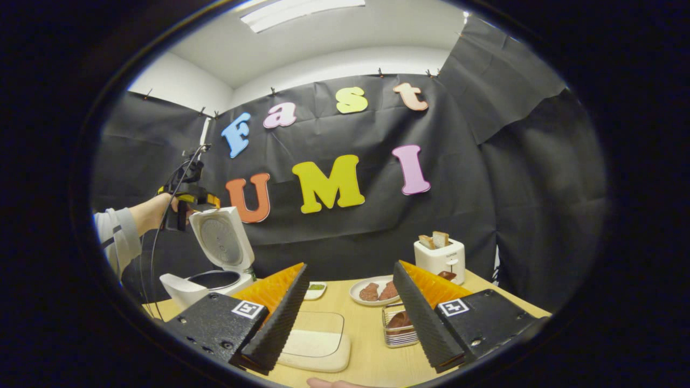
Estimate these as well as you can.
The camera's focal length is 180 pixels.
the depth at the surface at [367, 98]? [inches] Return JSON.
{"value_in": 37.4}
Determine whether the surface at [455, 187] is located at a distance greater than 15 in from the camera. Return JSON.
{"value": true}
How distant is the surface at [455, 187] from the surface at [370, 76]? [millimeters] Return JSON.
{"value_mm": 1046}
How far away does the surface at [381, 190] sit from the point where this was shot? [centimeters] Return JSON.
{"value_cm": 89.7}
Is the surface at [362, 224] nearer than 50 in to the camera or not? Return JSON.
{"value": true}
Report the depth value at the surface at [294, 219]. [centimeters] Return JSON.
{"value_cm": 92.0}
